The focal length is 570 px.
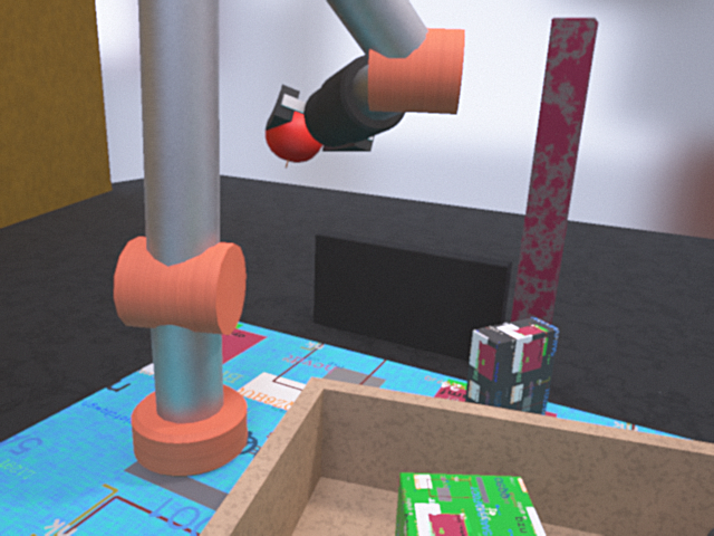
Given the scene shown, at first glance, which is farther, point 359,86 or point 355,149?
point 355,149

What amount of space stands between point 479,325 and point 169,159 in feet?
5.91

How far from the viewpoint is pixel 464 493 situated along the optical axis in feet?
0.96

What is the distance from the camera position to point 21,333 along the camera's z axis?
85.55 inches

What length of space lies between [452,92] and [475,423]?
0.24m

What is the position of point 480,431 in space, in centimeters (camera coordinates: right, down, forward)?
(8.0, 10.7, 37.3)

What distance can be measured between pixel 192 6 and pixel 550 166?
5.044ft

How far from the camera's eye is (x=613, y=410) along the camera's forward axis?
182.4 cm

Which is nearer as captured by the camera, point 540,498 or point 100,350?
point 540,498

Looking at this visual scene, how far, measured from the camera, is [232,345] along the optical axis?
623mm

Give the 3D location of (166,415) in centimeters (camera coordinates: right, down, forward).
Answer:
(-13.9, 10.8, 41.7)

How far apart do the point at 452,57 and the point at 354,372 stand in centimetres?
31.1

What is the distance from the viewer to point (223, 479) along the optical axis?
413 millimetres

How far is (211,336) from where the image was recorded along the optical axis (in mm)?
409

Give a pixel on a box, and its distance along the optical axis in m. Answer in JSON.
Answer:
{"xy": [512, 365], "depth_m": 0.467}

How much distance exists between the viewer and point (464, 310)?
6.784ft

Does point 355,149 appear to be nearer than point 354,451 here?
No

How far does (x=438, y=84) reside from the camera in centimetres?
43.1
